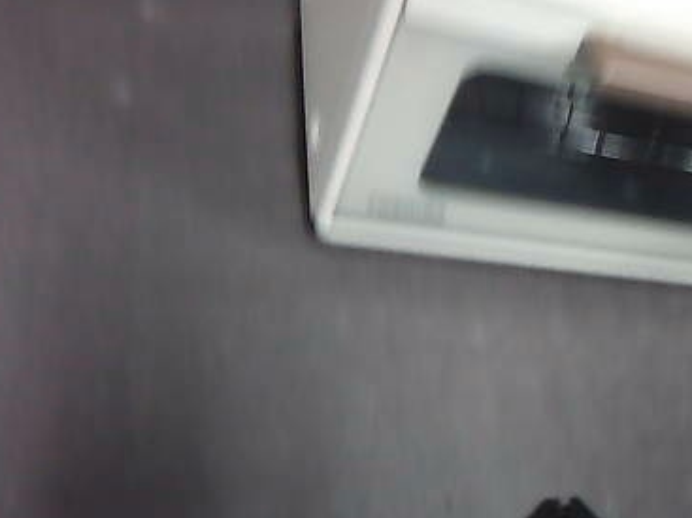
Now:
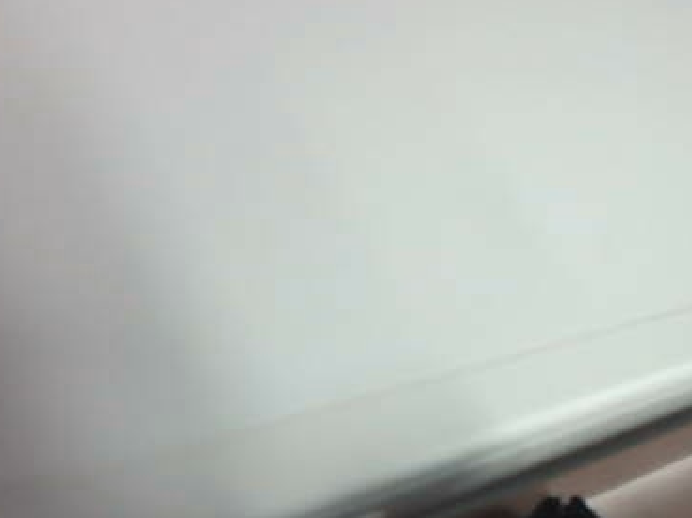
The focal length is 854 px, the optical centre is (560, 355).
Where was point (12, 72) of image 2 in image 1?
out of view
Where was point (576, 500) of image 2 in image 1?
on the gripper
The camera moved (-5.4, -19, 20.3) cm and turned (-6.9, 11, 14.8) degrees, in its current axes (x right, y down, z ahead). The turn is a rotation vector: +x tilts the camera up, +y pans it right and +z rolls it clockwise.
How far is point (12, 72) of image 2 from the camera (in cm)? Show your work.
In image 1: out of view, so can't triangulate
Depth ~ 12.7 cm
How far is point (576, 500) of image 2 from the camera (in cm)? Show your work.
In image 1: it moves with the camera, so can't triangulate
Depth ~ 12.9 cm
